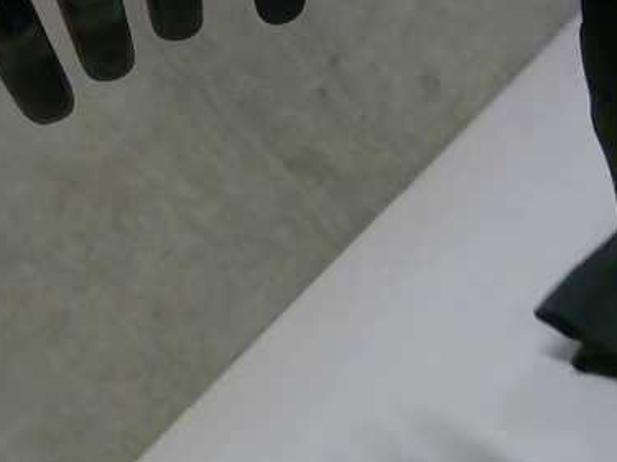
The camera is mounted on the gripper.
Operator: In this photo, does point (278,214) lie less than 300 mm from the point the shot was taken from?
1. No
2. Yes
Robot: 1
Operator: the depth at point (278,285)?
1. 190 mm
2. 1460 mm
3. 374 mm
4. 739 mm
Robot: 4
Operator: Is the gap between the camera and point (91,293) smaller than 290 mm?
1. Yes
2. No
Robot: 2
Operator: Checking: how far is point (66,339) from my camera right now?
1. 1079 mm
2. 671 mm
Robot: 2
Operator: Please tell me the depth of point (81,81) as seen from the camera.
1. 347 mm
2. 181 mm
3. 666 mm
4. 1277 mm
Robot: 3
